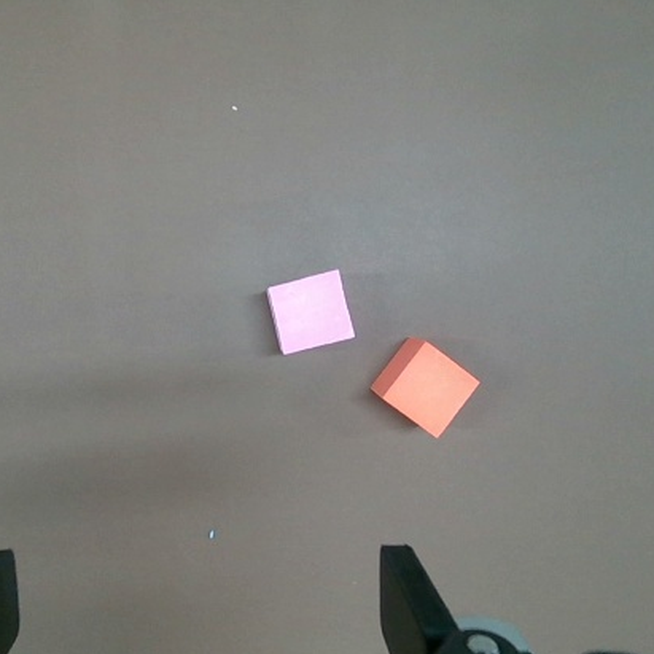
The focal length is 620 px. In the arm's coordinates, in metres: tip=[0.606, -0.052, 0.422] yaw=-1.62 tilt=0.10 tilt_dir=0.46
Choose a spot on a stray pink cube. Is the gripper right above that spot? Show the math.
Stray pink cube: pixel (309, 311)
Going straight down, the gripper lands at: (246, 383)
Offset right in the image ≈ 0.057 m
Offset up in the image ≈ 0.068 m
Image right, in the arm's axes = (cos(yaw), sin(yaw)) = (cos(-1.62), sin(-1.62)) = (-0.049, -0.999)
Image up, in the arm's axes = (-sin(yaw), cos(yaw)) = (0.999, -0.049)
Move = offset right × image right + offset up × image up = 0.057 × (-0.049, -0.999) + 0.068 × (0.999, -0.049) = (0.065, -0.060) m
Target = tip + move = (0.606, -0.052) + (0.065, -0.060) = (0.671, -0.112) m
Distance to move = √(0.065² + (-0.060)²) = 0.088 m
Lined up (within 0.02 m)? 0.088 ≥ 0.02, so no
